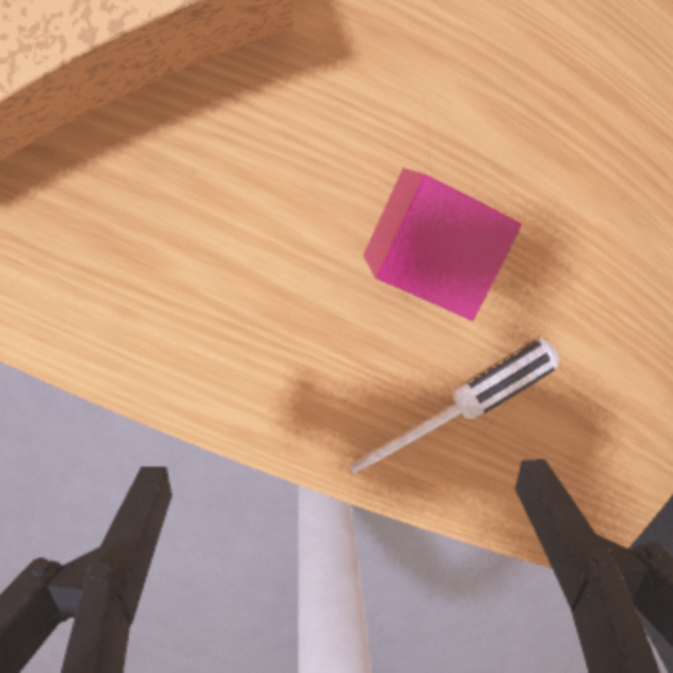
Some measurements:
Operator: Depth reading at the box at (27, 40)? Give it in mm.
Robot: About 129mm.
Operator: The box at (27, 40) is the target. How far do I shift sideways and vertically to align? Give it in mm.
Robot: Left: 98mm and up: 126mm.
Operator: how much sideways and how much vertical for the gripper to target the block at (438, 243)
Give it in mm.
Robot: Right: 40mm and up: 47mm.
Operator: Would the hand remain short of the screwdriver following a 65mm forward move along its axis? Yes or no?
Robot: Yes.
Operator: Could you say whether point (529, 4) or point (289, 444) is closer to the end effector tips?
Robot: Point (289, 444).
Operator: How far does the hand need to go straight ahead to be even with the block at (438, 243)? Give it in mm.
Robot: About 87mm.
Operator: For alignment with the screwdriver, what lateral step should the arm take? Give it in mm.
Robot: Right: 77mm.
